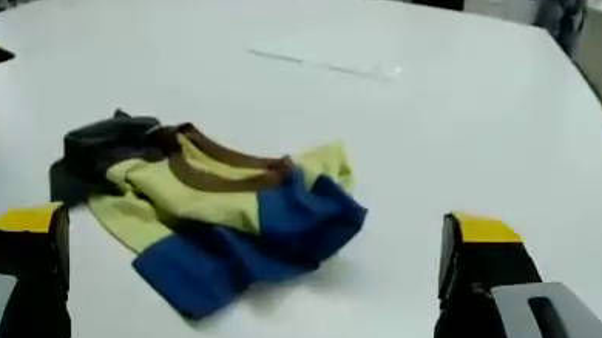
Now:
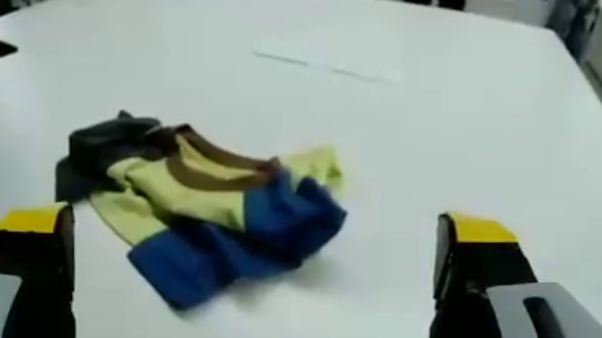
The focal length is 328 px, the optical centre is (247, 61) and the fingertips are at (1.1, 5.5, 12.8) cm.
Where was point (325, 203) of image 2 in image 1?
[344, 200]
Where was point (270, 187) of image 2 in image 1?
[284, 186]
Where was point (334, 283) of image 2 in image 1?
[350, 283]
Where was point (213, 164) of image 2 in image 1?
[219, 164]
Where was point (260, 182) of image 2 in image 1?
[272, 182]
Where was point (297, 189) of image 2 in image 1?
[311, 187]
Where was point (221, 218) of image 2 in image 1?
[234, 220]
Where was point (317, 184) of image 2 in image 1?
[333, 182]
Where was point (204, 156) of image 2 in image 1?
[208, 156]
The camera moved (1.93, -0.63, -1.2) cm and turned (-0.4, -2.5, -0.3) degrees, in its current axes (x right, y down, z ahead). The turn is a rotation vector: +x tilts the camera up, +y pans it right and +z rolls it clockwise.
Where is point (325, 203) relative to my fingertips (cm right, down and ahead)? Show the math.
In image 1: (344, 200)
Lens distortion: large, but it has little effect on this depth
Corrected for the turn = (344, 200) rotated by (0.4, 2.5, 0.3) degrees = (359, 200)
Shift in x = 359 - 325 = 34 px
Pixels from centre = 359 - 247 = 112 px
Depth = (focal length * move right - pixels from centre * move ahead) / shift = (328 * 1.93 - 112 * (-1.2)) / 34 = (633.04 - (-134.4)) / 34 = 767.44 / 34 = 22.6 cm
Right of the camera: about 5.9 cm
Down from the camera: about 10.7 cm
From the fingertips = (right, down, depth) - fingertips = (5.9, 10.7, 22.6) - (1.1, 5.5, 12.8) = (4.8, 5.2, 9.8) cm
Would closing now pinch that exact spot? no
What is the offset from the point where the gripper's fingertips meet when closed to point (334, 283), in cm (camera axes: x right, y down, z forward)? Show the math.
In image 1: (350, 283)
Lens distortion: too large to triangulate
Estimated depth: about 20.6 cm
Right of the camera: about 6.7 cm
Down from the camera: about 17.2 cm
From the fingertips = (right, down, depth) - fingertips = (6.7, 17.2, 20.6) - (1.1, 5.5, 12.8) = (5.6, 11.7, 7.8) cm
Would closing now pinch that exact spot? no
